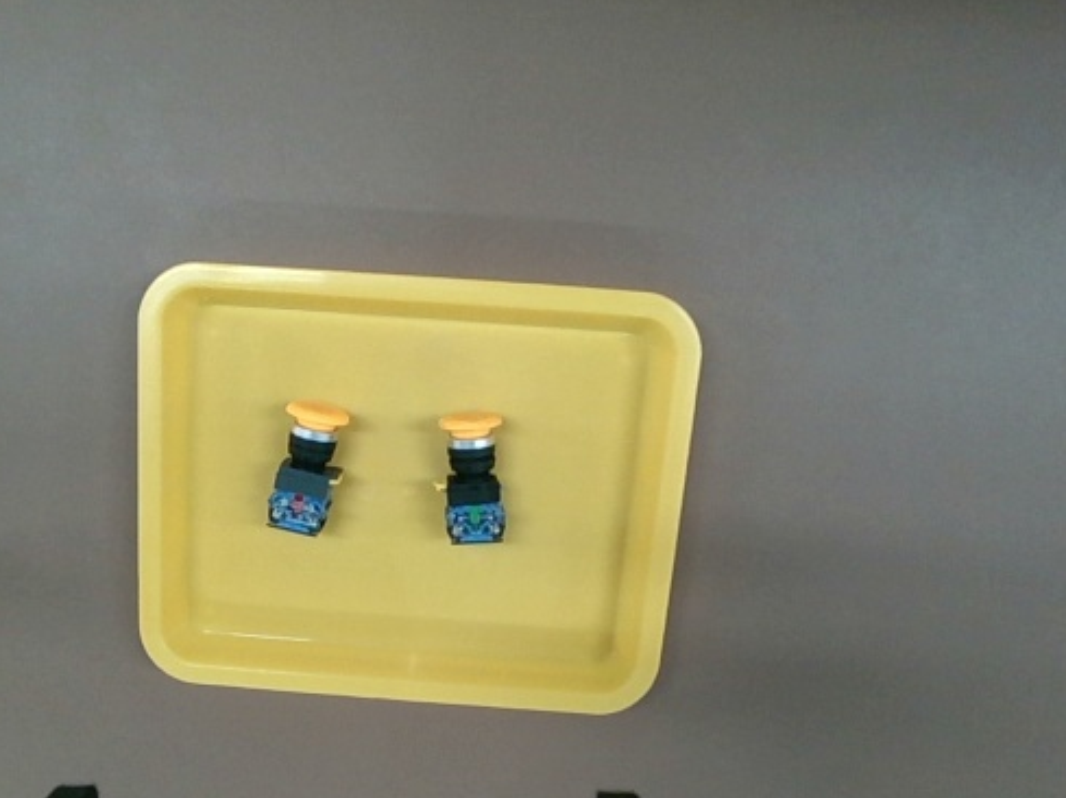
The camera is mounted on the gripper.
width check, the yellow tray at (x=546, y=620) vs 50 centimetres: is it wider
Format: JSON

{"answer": false}

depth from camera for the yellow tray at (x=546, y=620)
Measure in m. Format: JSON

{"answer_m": 0.562}

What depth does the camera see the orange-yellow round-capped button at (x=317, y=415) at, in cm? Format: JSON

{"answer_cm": 51.0}

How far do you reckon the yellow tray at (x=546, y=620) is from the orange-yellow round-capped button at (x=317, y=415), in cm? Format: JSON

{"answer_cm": 20.3}

